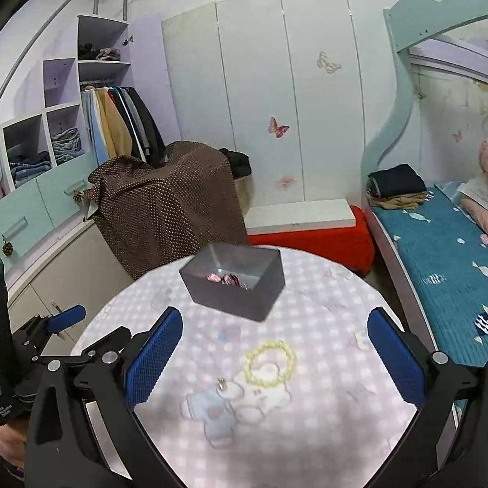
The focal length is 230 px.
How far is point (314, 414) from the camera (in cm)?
19.7
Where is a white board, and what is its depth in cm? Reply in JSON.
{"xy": [256, 65], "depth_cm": 105.0}
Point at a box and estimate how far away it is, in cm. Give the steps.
Pixel: (256, 266)
Endpoints: (180, 275), (283, 287)
Size in the image = √((283 - 180)² + (287 - 275)²) = 104 px
Physical size ≈ 16.5 cm
Distance = focal length · physical size / size in the image = 230 · 16.5 / 104 = 36.5 cm
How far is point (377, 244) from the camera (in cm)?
116.7
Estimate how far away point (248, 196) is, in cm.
151.6
